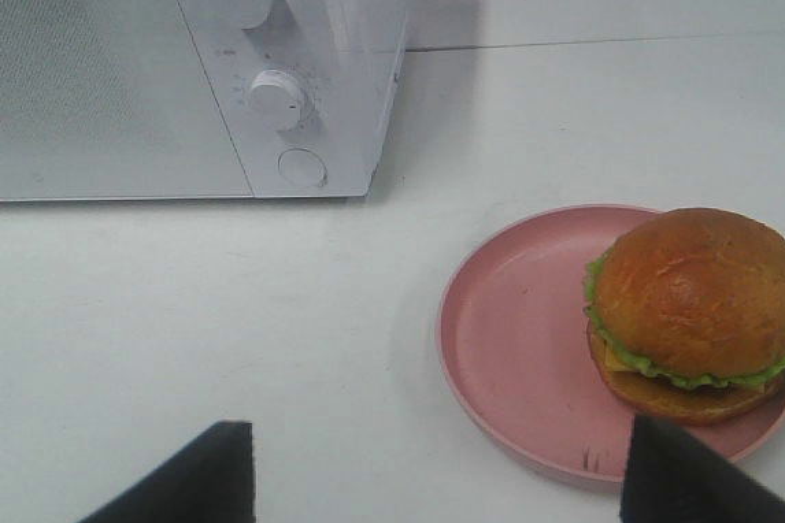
Distance from the fingertips to the round pink plate located at column 515, row 347: 32.6 cm.
The side-to-side move that centers the gripper on the burger located at column 699, row 314 is 13.1 cm to the right.
The burger located at column 699, row 314 lies ahead of the gripper tips, along the gripper axis, by 20.5 cm.
